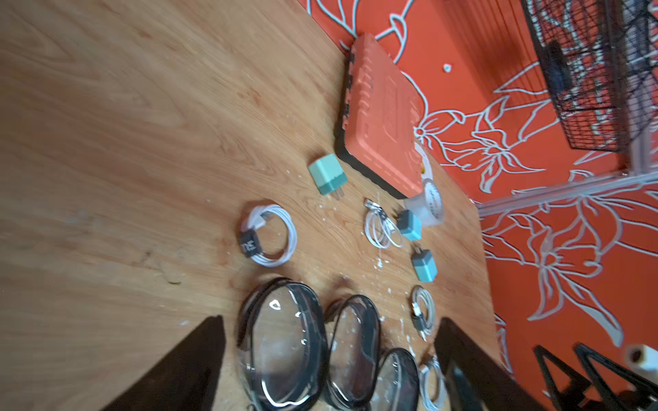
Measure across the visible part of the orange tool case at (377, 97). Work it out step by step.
Actual size ≈ 26.1 cm
Edge pixels: (377, 42), (379, 185)
Size in the image = sqrt((379 - 377)^2 + (185 - 42)^2) = 143 px
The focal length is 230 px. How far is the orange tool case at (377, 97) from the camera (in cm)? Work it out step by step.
Distance from the camera = focal length * actual size / size in the image = 230 * 26.1 / 143 = 42.0 cm
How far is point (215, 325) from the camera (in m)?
0.091
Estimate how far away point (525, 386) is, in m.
0.638
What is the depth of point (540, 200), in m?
0.778
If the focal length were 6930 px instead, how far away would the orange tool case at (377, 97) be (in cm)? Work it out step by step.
Distance from the camera = focal length * actual size / size in the image = 6930 * 26.1 / 143 = 1264.8 cm
